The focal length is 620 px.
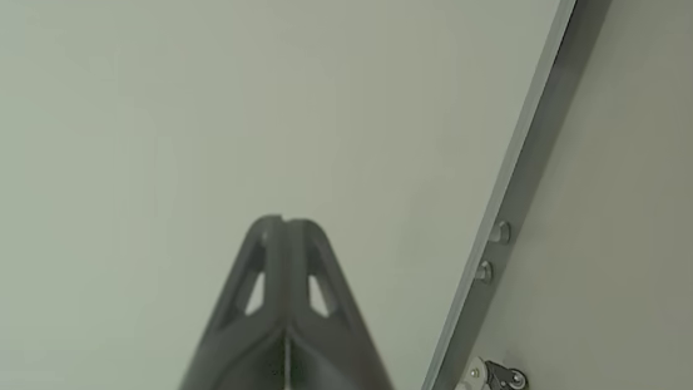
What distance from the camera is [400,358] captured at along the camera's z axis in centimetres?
109.8

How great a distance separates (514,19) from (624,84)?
15.4cm

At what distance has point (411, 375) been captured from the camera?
112.3cm

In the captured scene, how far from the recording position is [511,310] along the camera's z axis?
1015 millimetres

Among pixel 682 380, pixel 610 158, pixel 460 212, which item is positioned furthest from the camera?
pixel 460 212

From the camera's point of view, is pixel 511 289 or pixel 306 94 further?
pixel 511 289

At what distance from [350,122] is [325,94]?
55 mm

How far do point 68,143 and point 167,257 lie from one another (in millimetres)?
228

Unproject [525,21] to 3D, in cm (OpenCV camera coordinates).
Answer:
(22.2, -21.7, 79.8)

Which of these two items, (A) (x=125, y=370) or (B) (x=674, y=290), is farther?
(A) (x=125, y=370)

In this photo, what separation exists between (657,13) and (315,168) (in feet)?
1.472

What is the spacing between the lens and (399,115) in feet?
2.755

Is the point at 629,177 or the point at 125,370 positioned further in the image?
the point at 125,370

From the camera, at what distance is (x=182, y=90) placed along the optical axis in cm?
76.1

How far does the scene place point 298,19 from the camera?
0.742 m

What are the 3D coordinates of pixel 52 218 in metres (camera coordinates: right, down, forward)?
(-0.417, 0.035, 0.822)

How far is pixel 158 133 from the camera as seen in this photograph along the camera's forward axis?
78.5 cm

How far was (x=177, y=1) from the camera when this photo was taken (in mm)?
702

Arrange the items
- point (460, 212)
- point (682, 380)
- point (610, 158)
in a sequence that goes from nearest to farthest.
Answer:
point (682, 380), point (610, 158), point (460, 212)

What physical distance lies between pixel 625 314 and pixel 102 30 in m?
0.712

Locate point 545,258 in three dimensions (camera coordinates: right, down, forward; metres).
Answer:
(0.285, 0.093, 0.934)

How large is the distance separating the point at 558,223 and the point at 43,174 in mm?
719

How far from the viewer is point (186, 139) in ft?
2.618
